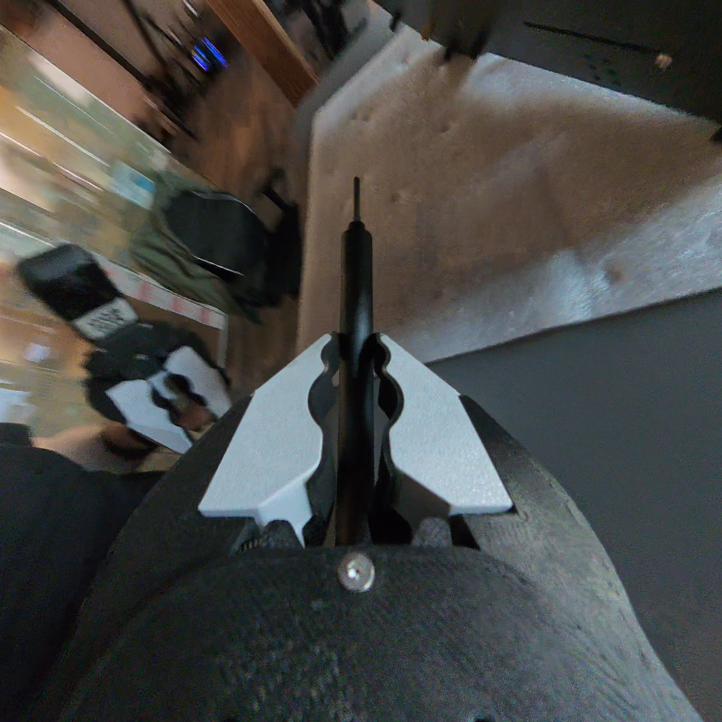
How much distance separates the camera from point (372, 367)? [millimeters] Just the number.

145

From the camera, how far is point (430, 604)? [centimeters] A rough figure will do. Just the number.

5

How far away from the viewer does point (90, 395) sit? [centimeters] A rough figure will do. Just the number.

24

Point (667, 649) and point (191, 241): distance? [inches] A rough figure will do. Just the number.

66

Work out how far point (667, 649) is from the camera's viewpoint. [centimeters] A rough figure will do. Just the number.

8

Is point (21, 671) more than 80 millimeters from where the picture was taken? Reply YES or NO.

YES

